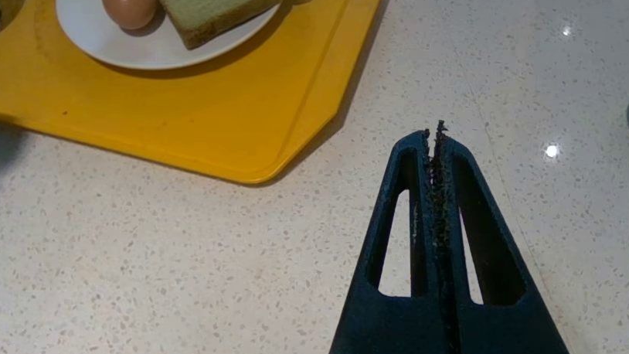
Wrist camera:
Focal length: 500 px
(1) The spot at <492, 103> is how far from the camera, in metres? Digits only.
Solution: 0.409
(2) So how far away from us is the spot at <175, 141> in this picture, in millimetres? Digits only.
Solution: 416
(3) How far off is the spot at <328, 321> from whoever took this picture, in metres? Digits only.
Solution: 0.338
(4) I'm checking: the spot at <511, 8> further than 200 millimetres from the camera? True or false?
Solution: true
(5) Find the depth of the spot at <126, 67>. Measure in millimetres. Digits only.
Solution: 457
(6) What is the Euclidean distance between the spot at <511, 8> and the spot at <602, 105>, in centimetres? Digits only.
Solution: 13.2
